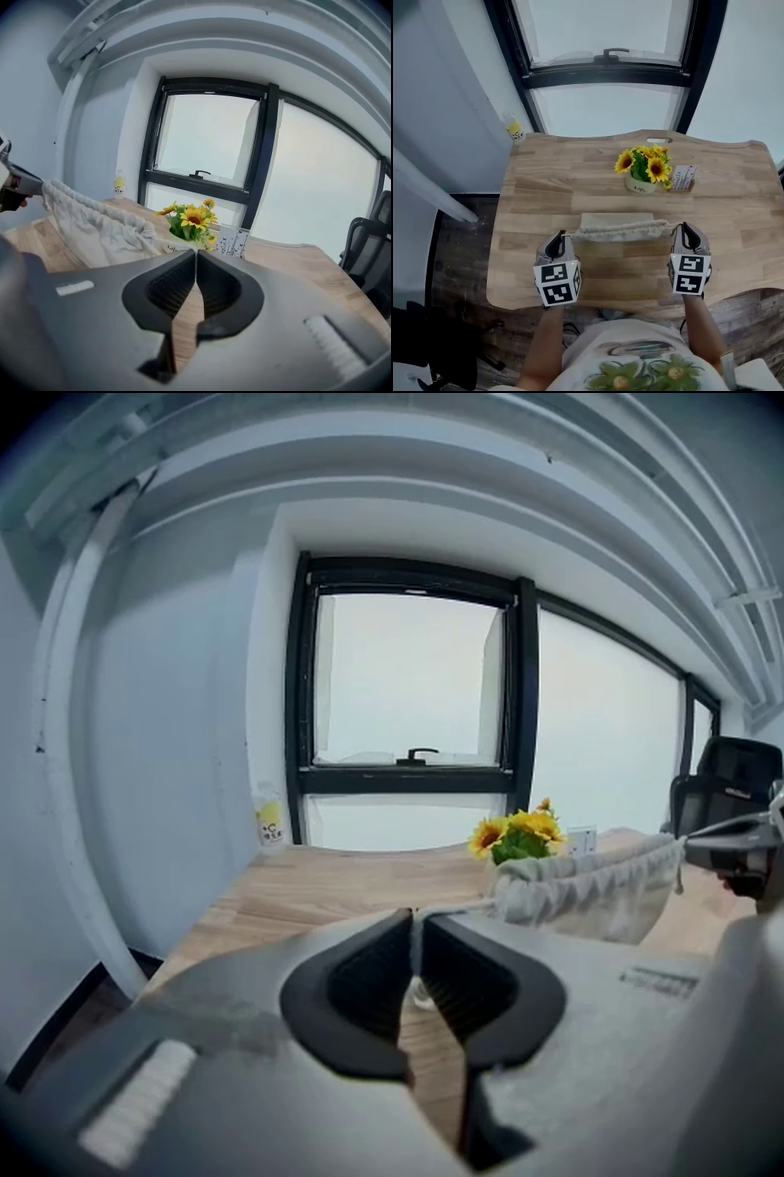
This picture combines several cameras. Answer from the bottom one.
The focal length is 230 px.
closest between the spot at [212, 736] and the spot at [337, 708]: The spot at [212, 736].
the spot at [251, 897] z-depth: 39.0 centimetres.
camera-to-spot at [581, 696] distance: 87.7 centimetres.
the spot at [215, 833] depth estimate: 56.6 centimetres.
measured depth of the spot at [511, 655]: 79.3 centimetres.
